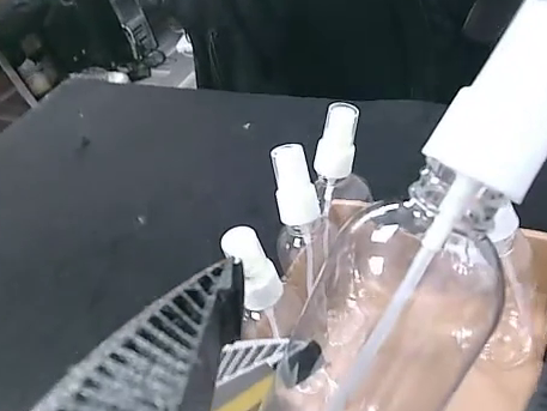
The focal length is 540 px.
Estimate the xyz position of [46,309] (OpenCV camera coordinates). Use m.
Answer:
(-0.185, 0.084, 0.452)

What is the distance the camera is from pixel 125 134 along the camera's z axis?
1.958ft

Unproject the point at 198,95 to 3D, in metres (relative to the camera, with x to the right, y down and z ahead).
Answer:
(-0.086, -0.126, 0.614)

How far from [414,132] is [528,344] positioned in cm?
22.1

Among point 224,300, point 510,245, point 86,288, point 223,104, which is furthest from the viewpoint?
point 223,104

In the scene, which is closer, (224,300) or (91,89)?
(224,300)

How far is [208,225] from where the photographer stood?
467 mm

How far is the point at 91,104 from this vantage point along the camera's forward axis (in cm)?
66.1

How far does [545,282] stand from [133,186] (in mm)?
368

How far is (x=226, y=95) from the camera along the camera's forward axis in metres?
0.60

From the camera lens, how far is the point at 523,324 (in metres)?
0.31

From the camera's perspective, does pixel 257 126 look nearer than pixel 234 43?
Yes

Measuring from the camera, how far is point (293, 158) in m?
0.29

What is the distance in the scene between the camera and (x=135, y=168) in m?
0.55

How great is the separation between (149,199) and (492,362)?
0.33 m

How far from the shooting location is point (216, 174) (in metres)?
0.51

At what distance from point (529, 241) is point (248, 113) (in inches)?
12.80
